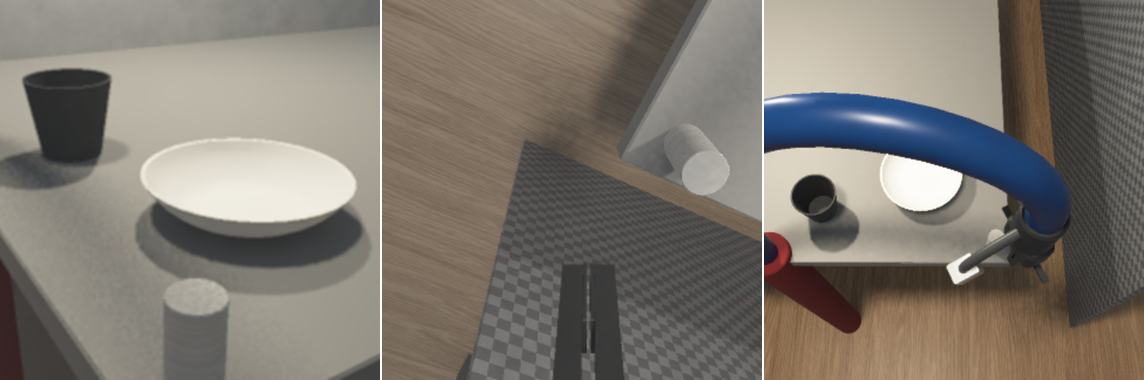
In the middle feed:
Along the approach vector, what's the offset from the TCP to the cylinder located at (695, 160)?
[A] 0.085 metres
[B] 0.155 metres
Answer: B
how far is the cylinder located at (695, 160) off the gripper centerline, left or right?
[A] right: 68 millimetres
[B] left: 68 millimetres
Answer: A
